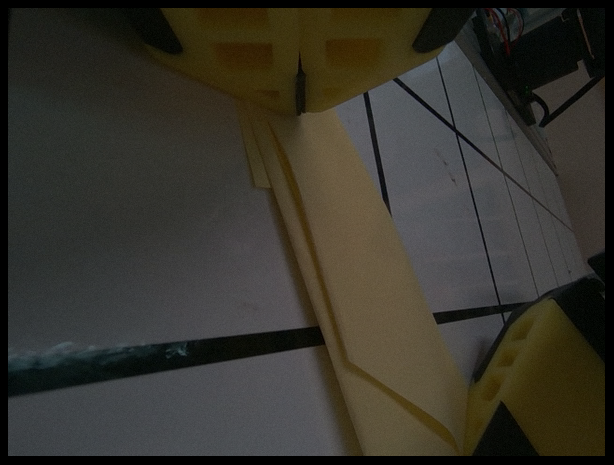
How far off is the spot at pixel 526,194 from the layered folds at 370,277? about 311mm
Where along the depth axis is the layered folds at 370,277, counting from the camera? about 95mm
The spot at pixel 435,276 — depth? about 134mm
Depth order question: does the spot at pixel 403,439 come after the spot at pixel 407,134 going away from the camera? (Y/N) N
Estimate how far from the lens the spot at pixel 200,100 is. about 72mm
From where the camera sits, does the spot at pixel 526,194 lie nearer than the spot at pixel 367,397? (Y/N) N
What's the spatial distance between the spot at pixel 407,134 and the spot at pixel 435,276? about 59mm
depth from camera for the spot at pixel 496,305 about 179mm
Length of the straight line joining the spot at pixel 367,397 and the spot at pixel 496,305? about 127mm
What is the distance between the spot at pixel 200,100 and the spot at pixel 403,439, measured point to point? about 87mm
